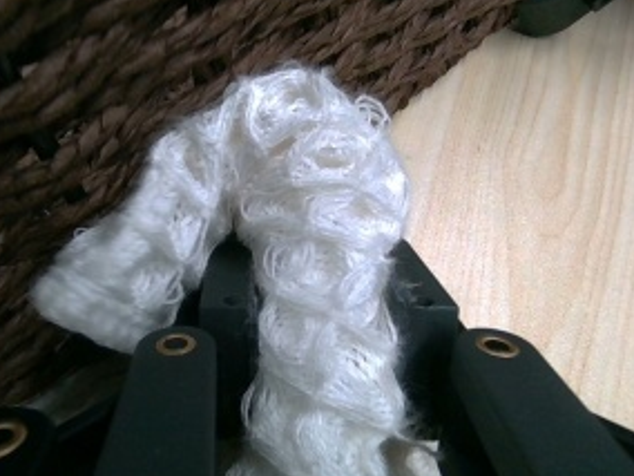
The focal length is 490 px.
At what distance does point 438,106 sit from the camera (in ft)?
0.546

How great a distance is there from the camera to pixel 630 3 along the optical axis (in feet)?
0.677

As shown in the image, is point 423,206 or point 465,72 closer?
point 423,206

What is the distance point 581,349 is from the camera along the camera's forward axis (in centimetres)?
13.6

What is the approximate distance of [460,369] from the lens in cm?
7.0

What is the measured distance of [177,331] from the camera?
0.069m

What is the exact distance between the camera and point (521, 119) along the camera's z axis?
17.0 centimetres

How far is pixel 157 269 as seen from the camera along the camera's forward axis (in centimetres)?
7.4

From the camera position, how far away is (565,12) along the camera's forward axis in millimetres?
176

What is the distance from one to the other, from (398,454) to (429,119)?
0.386 feet

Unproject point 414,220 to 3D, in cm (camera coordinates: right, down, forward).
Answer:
(2.8, -0.5, 14.6)

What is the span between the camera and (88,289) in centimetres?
6.9

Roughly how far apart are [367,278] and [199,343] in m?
0.026

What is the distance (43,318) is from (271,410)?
3.9 centimetres

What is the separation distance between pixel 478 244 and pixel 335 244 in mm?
85

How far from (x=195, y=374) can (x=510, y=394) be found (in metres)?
0.039

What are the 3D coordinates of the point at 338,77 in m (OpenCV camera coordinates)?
(0.004, -0.034, 0.104)

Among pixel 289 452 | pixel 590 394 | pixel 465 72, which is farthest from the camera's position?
pixel 465 72

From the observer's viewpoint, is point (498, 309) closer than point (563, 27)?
Yes

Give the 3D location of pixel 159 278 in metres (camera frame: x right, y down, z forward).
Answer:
(-0.025, 0.006, 0.075)

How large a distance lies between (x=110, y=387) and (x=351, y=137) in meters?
0.068

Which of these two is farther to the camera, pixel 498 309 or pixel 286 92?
pixel 498 309

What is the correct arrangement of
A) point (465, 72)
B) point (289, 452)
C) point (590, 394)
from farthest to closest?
point (465, 72) > point (590, 394) > point (289, 452)
